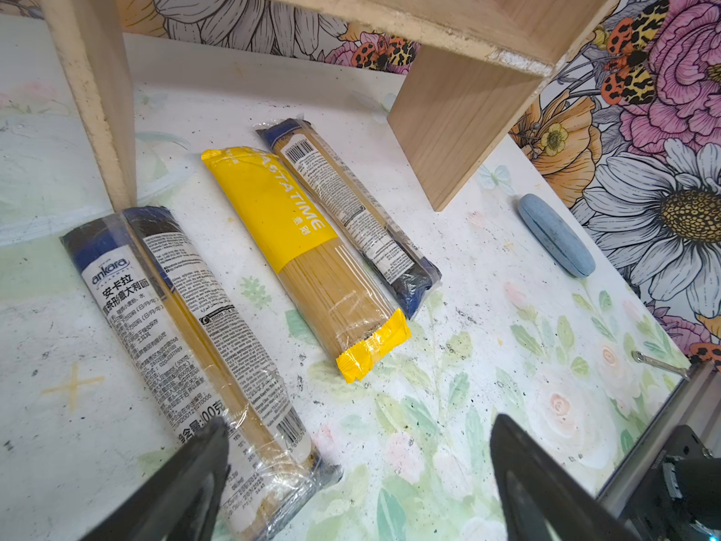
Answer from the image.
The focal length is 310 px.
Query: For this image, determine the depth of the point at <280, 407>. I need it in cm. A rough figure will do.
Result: That's 24 centimetres.
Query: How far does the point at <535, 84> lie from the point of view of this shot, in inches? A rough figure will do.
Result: Approximately 12 inches.
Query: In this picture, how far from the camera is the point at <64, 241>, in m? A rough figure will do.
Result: Estimated at 0.25 metres.
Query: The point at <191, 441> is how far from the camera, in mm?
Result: It's about 84 millimetres away.
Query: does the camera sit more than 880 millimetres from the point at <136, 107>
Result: no
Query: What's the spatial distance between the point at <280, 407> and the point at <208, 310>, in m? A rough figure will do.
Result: Around 0.09 metres, point to point.
